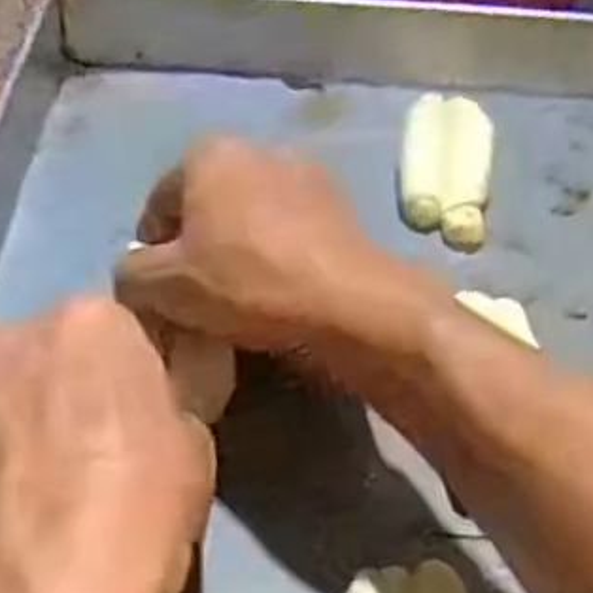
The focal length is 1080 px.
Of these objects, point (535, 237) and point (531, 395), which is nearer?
point (531, 395)

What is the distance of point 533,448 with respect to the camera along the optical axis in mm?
252

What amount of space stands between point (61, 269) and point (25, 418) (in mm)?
249

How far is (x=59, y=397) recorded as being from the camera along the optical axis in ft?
0.896

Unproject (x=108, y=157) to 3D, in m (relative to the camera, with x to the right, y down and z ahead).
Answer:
(-0.089, -0.066, 0.533)

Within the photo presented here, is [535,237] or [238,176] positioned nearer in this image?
[238,176]

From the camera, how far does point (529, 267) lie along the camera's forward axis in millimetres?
481

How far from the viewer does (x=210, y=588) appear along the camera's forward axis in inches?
13.25

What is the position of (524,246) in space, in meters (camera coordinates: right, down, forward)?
(0.104, -0.023, 0.491)

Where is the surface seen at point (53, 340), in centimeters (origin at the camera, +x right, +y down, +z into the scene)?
(-6.4, 1.2, 29.2)

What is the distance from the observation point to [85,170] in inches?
20.80

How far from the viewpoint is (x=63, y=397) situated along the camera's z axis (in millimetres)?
272

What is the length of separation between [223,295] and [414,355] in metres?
0.074

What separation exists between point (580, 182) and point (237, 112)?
0.567ft

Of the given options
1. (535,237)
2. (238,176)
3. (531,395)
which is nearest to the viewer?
(531,395)

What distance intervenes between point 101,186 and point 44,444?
28.5 centimetres

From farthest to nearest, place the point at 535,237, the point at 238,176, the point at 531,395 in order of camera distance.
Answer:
the point at 535,237 > the point at 238,176 > the point at 531,395

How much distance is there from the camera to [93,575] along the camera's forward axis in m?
0.229

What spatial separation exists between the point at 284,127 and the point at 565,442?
1.074ft

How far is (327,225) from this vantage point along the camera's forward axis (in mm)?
339

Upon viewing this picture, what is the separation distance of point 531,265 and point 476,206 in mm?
36

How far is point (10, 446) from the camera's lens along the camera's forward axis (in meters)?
0.263
